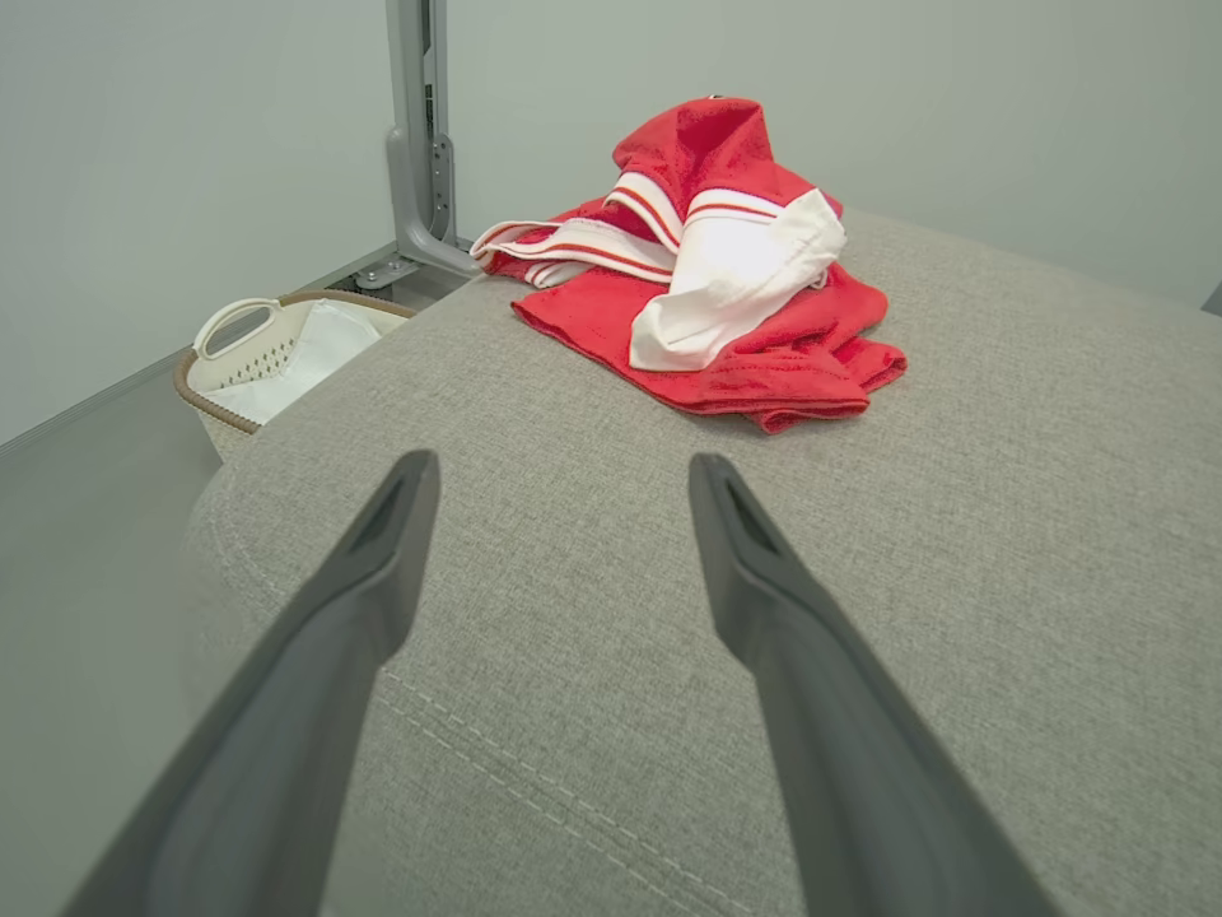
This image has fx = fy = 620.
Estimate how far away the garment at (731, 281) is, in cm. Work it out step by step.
True size ≈ 12.6 cm
Edges: (608, 366), (841, 207)
Size in pixels = sqrt((841 - 608)^2 + (366 - 207)^2) = 282 px
Depth = focal length * true size / size in pixels = 620 * 12.6 / 282 = 27.7 cm
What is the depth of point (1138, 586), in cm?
20.4
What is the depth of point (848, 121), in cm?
67.1
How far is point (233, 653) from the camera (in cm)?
22.6
